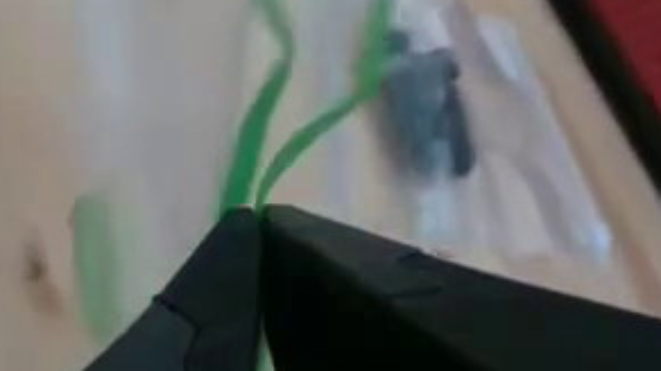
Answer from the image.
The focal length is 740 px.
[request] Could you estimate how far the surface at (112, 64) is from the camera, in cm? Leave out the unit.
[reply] 27.6
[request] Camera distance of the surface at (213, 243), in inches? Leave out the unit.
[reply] 3.6
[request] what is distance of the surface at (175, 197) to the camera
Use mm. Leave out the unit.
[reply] 271
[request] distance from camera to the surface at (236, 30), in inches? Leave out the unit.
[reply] 12.9
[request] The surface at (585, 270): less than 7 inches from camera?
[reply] No
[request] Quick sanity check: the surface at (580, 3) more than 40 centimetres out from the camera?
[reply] Yes
